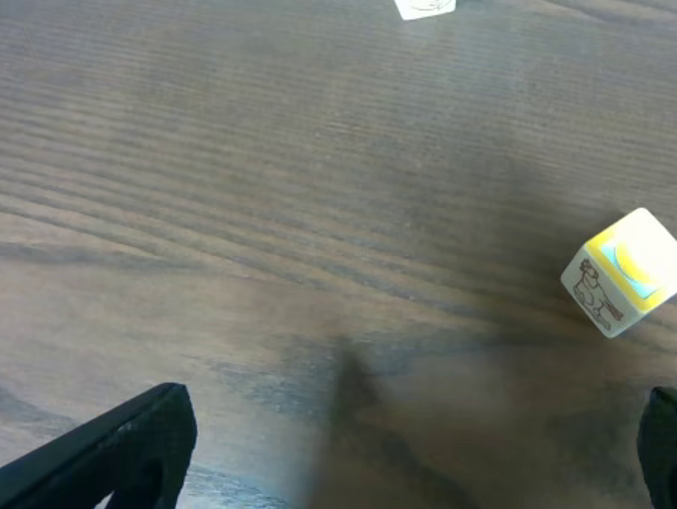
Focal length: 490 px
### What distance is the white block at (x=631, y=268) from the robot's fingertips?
103 mm

